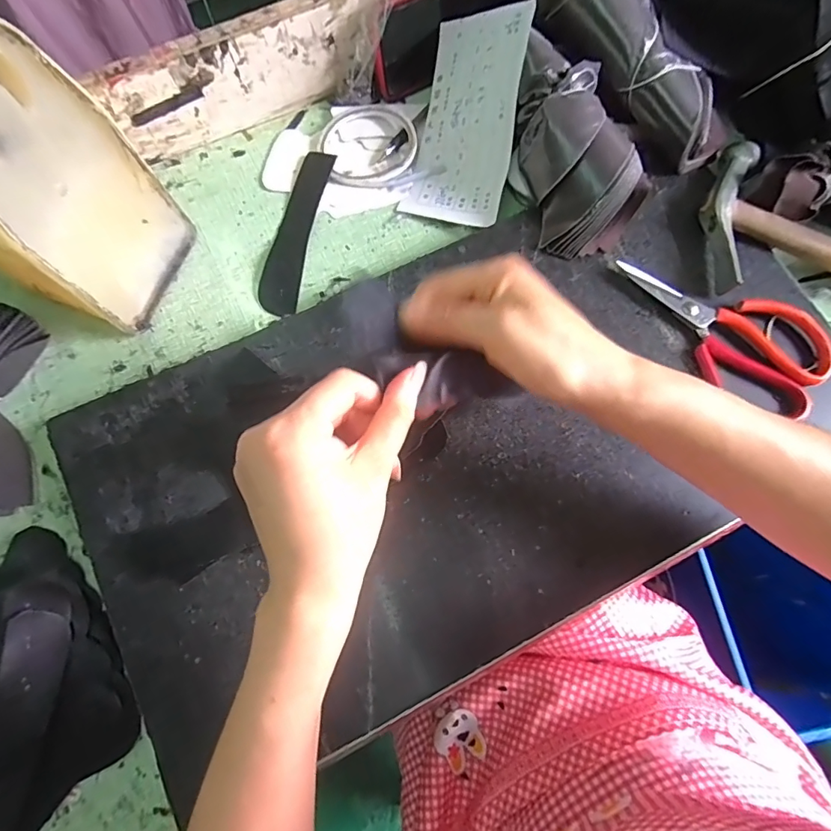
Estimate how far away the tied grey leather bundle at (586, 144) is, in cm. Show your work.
Endpoints: (532, 29), (621, 233)
Real size ≈ 18.6 cm
Size in the image = sqrt((621 - 532)^2 + (233 - 29)^2) = 223 px
Focal length ≈ 460 px
Depth = focal length * real size / size in the image = 460 * 18.6 / 223 = 38.4 cm
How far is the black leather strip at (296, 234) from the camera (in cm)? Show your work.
Endpoints: (315, 151), (272, 315)
Real size ≈ 15.4 cm
Size in the image = sqrt((315 - 272)^2 + (315 - 151)^2) = 170 px
Depth = focal length * real size / size in the image = 460 * 15.4 / 170 = 41.7 cm
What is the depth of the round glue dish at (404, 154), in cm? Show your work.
Endpoints: (332, 169), (443, 169)
Real size ≈ 10.5 cm
Size in the image = 443 - 332 = 111 px
Depth = focal length * real size / size in the image = 460 * 10.5 / 111 = 43.5 cm
